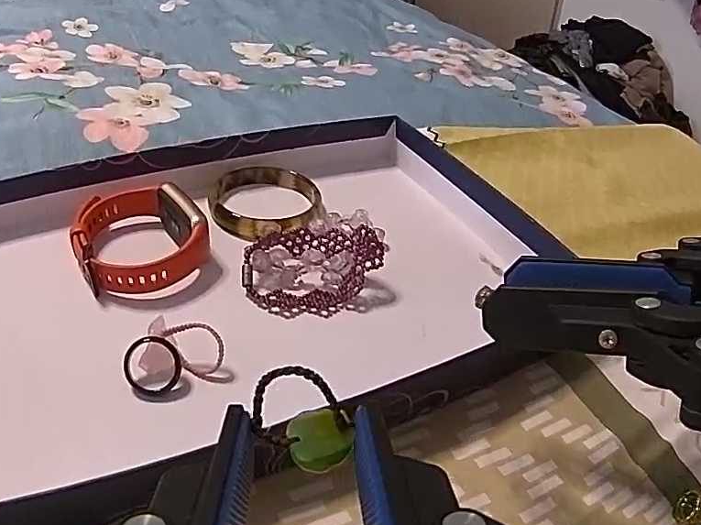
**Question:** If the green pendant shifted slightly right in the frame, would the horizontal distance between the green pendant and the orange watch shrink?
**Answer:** no

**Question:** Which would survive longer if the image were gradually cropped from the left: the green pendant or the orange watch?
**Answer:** the green pendant

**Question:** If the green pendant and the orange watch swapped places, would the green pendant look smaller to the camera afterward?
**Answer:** yes

